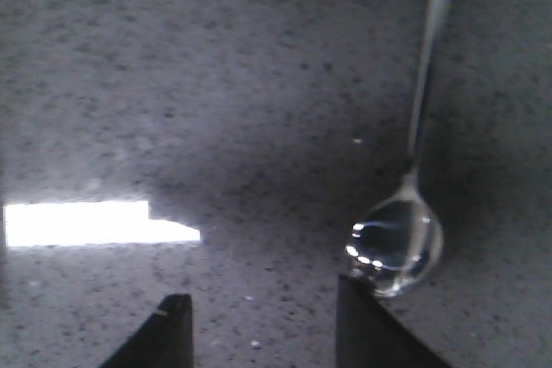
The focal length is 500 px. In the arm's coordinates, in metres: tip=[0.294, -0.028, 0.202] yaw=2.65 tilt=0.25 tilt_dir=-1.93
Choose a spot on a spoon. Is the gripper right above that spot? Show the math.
Spoon: pixel (394, 249)
Going straight down, the gripper lands at: (274, 247)
Gap right in the picture ~ 0.048 m
Gap up in the picture ~ -0.001 m
Picture right, in the arm's axes = (cos(yaw), sin(yaw)) = (cos(2.65), sin(2.65)) = (-0.882, 0.472)
Picture up, in the arm's axes = (-sin(yaw), cos(yaw)) = (-0.472, -0.882)
Move = gap right * picture right + gap up * picture up = 0.048 * (-0.882, 0.472) + (-0.001) * (-0.472, -0.882) = (-0.042, 0.024) m
New position = tip + move = (0.294, -0.028) + (-0.042, 0.024) = (0.252, -0.004) m
Distance to move = sqrt((-0.042)**2 + 0.024**2) = 0.048 m
Lined up (within 0.02 m)? 0.048 >= 0.02, so no
